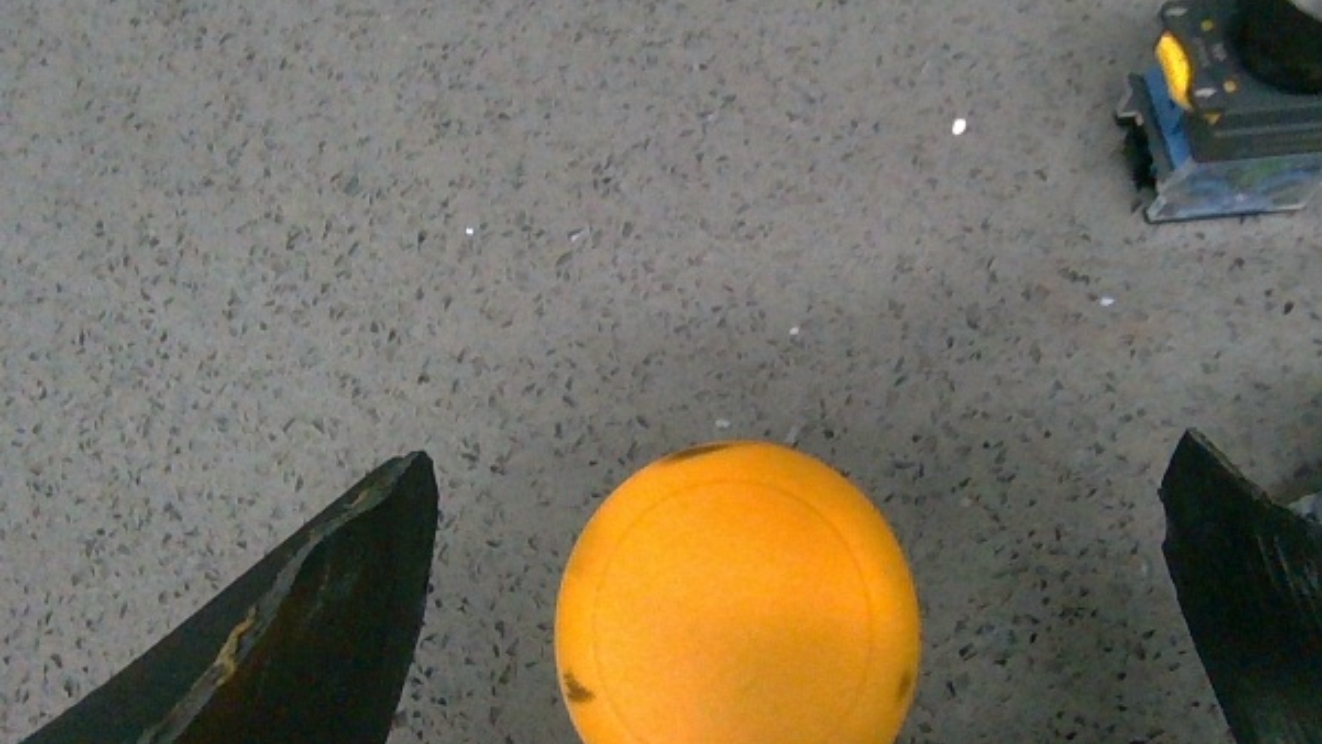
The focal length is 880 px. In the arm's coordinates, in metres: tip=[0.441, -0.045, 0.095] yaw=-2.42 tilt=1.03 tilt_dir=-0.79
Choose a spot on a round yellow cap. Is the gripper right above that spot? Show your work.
Round yellow cap: pixel (735, 624)
Spot straight below the gripper: (780, 473)
Offset right in the picture: about -0.005 m
Offset up in the picture: about -0.017 m
Picture right, in the arm's axes = (cos(yaw), sin(yaw)) = (cos(-2.42), sin(-2.42)) = (-0.751, -0.661)
Picture up, in the arm's axes = (-sin(yaw), cos(yaw)) = (0.661, -0.751)
Move = offset right * picture right + offset up * picture up = -0.005 * (-0.751, -0.661) + (-0.017) * (0.661, -0.751) = (-0.007, 0.016) m
New position = tip + move = (0.441, -0.045) + (-0.007, 0.016) = (0.434, -0.029) m
Distance to move = sqrt((-0.007)^2 + 0.016^2) = 0.017 m
Lined up (within 0.02 m)? 0.017 < 0.02, so yes
